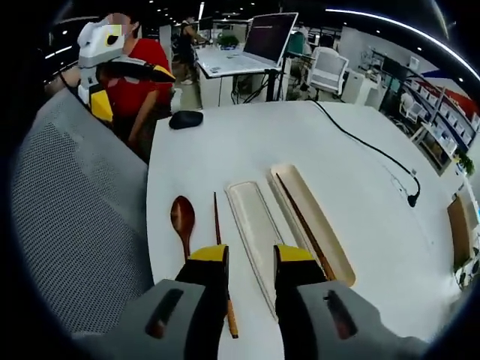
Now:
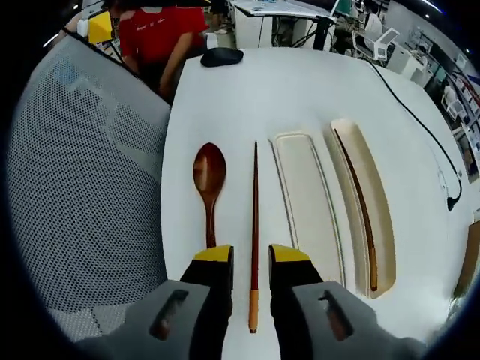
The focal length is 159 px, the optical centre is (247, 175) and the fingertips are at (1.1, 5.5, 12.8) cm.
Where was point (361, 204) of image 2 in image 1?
[305, 227]
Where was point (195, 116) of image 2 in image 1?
[168, 174]
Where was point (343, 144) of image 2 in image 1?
[283, 183]
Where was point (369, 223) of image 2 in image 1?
[315, 240]
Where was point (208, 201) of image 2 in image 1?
[183, 237]
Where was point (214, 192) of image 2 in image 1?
[187, 231]
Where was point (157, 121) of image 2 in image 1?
[137, 177]
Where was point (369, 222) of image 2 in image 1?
[315, 239]
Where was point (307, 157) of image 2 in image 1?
[254, 199]
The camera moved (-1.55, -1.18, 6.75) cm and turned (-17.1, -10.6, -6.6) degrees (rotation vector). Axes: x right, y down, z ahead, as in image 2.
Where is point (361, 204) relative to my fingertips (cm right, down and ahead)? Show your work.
In image 1: (305, 227)
Lens distortion: too large to triangulate
Depth ≈ 15.8 cm
Right of the camera ≈ 14.2 cm
Down from the camera ≈ 3.6 cm
Offset = (right, down, depth) − fingertips = (14.2, 3.6, 15.8) − (1.1, 5.5, 12.8) = (13.1, -1.9, 3.0) cm
Between the fingers? no
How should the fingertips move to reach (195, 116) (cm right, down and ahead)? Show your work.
In image 1: (168, 174)
Lens distortion: small
With the camera's turn undone = (168, 174) rotated by (17.1, 10.6, 6.6) degrees = (202, 119)
Shift in x = 202 − 195 = 7 px, too small to triangulate
Depth ≈ 22.9 cm
Right of the camera ≈ -8.3 cm
Down from the camera ≈ -9.3 cm
Offset = (right, down, depth) − fingertips = (-8.3, -9.3, 22.9) − (1.1, 5.5, 12.8) = (-9.4, -14.8, 10.1) cm
Between the fingers? no
